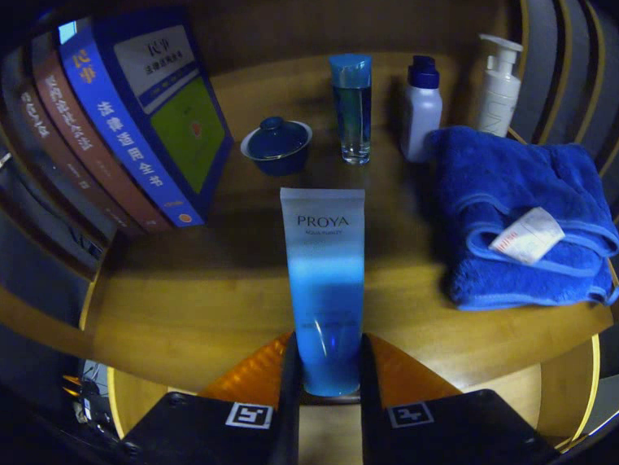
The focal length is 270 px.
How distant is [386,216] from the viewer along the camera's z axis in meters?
0.230

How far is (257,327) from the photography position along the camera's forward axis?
18.6cm

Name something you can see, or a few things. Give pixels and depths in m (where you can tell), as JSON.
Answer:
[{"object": "white pump bottle", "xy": [499, 86], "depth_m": 0.176}, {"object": "tall blue bottle", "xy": [350, 107], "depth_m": 0.215}, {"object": "wooden countertop", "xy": [195, 296], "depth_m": 0.211}, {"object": "folded blue towel", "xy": [516, 208], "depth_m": 0.136}, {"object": "open drawer", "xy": [325, 434]}, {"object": "small blue lidded cup", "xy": [276, 144], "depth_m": 0.238}]

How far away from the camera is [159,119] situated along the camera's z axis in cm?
18.3

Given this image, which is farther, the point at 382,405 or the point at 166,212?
the point at 166,212

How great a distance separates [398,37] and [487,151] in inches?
7.71

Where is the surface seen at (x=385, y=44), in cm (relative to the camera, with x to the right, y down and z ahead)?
(8.0, -24.6, 22.0)

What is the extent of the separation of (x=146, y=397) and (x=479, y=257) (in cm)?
29.1

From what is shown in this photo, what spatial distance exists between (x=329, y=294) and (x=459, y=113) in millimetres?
344

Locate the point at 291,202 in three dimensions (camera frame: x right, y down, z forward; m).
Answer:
(-0.008, -0.014, 0.110)

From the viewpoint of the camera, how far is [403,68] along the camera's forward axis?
246 mm

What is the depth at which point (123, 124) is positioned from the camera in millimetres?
148

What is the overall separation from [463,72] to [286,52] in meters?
0.219

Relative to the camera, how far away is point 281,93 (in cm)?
28.4

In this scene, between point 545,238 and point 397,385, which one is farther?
point 545,238

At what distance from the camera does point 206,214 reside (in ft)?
0.868

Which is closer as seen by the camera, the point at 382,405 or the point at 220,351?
the point at 382,405

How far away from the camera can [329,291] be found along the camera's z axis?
0.116 meters
